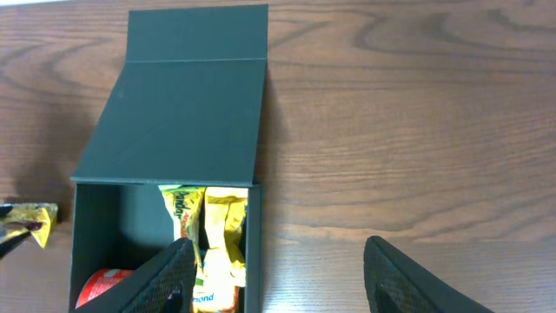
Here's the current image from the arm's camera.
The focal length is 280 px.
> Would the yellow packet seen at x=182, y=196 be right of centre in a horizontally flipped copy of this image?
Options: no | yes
yes
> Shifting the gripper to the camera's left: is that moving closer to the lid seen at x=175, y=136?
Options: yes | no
yes
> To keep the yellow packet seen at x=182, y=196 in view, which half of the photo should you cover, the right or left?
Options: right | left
right
